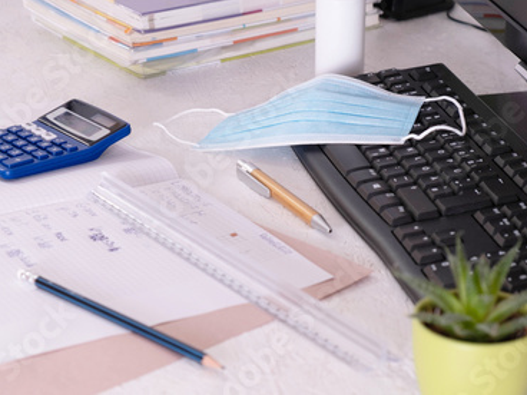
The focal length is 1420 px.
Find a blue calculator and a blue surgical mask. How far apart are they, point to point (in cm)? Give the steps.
Blue calculator: at (46, 142), depth ≈ 114.3 cm
Blue surgical mask: at (320, 118), depth ≈ 114.1 cm
Gap in the image plane ≈ 22.0 cm
Depth gap = 114.3 - 114.1 = 0.2 cm
Straight-line distance = √(gap in the image plane² + depth gap²) = √(22.0² + 0.2²) = 22.0 cm
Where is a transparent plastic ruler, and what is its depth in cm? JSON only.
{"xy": [244, 275], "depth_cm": 97.6}
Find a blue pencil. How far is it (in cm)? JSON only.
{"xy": [119, 319], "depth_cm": 92.8}
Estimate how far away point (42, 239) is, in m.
1.026
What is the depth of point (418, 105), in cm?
114.7
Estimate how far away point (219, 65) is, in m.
1.362
